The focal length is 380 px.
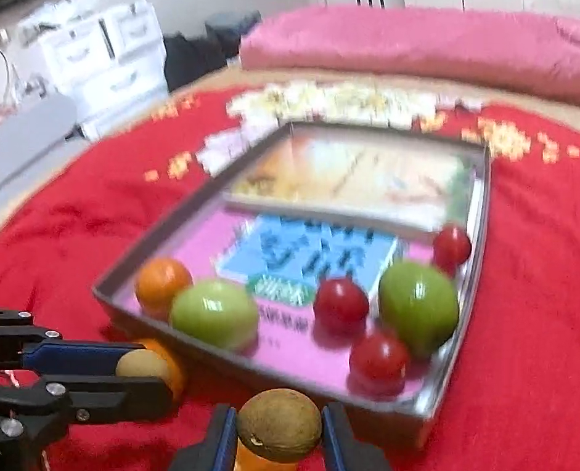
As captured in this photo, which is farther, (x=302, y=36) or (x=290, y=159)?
(x=302, y=36)

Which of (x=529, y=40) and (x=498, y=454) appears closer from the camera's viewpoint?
(x=498, y=454)

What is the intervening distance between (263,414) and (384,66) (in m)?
0.72

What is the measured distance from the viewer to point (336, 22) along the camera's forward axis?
0.78 metres

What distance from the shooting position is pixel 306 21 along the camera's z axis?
81.9cm

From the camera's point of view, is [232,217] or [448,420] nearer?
[448,420]

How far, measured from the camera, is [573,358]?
16.6 centimetres

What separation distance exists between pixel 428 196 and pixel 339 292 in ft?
0.48

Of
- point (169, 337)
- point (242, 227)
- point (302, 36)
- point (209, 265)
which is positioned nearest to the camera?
point (169, 337)

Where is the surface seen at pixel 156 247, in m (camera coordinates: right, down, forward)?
(-0.103, 0.007, 0.283)

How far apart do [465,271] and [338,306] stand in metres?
0.10

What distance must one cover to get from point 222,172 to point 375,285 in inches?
7.19

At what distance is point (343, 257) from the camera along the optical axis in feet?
0.86

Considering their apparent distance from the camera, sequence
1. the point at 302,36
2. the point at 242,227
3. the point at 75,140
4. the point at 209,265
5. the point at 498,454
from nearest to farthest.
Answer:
the point at 498,454 → the point at 209,265 → the point at 242,227 → the point at 302,36 → the point at 75,140

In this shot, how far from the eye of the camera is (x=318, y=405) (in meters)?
0.15

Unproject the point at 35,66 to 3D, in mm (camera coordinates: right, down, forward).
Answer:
(-950, -722, 1121)

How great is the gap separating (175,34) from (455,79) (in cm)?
149.1

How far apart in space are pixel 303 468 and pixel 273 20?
0.98m

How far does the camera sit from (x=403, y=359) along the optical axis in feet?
0.54

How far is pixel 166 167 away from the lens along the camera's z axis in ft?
1.41

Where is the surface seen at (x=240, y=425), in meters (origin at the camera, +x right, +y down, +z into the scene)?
(-0.015, 0.058, 0.104)

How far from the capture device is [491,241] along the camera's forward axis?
254 mm

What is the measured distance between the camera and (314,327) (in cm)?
21.6
